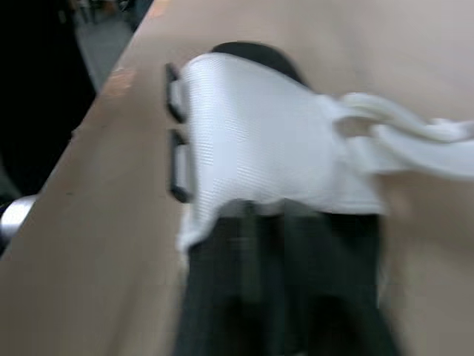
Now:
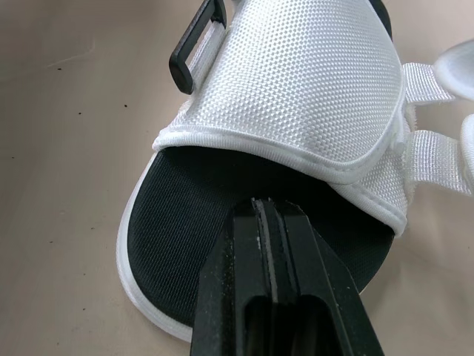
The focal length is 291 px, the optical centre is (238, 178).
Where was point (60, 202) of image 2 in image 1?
[124, 285]
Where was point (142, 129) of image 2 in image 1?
[174, 213]
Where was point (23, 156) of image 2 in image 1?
[93, 257]
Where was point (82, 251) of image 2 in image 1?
[148, 321]
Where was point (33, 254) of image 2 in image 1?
[113, 330]
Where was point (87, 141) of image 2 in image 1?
[136, 234]
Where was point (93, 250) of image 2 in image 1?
[156, 318]
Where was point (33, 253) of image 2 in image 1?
[112, 330]
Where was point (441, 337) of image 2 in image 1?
out of view
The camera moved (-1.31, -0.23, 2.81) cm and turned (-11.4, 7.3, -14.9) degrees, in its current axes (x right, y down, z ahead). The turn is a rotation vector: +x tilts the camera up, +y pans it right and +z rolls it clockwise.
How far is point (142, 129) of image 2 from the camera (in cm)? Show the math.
Match in image 1: (174, 213)
Lens distortion: small
Corrected for the turn = (174, 213) rotated by (11.4, -7.3, 14.9) degrees = (134, 132)
Shift in x = 134 − 142 = -8 px, too small to triangulate
Depth ≈ 13.2 cm
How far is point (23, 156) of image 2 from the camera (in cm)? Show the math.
Match in image 1: (93, 257)
Lens distortion: small
Corrected for the turn = (93, 257) rotated by (11.4, -7.3, 14.9) degrees = (38, 155)
Shift in x = 38 − 23 = 15 px
Pixels from centre = 38 − 238 = -200 px
Depth = (focal length × move right − pixels from centre × move ahead) / shift = (291 × (-1.31) − (-200) × 2.81) / 15 = (-381.21 − (-562)) / 15 = 180.79 / 15 = 12.1 cm
